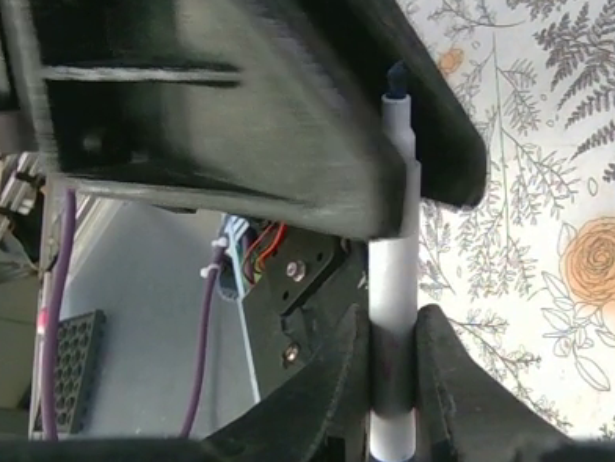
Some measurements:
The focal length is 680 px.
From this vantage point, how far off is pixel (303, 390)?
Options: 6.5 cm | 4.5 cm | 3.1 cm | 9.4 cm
9.4 cm

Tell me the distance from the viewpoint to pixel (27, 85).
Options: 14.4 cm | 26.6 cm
14.4 cm

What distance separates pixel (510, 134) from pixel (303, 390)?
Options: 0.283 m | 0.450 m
0.283 m

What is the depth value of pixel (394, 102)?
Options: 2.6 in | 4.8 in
4.8 in

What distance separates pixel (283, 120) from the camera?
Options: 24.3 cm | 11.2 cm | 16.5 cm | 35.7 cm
11.2 cm

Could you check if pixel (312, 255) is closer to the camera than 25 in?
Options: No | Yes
Yes

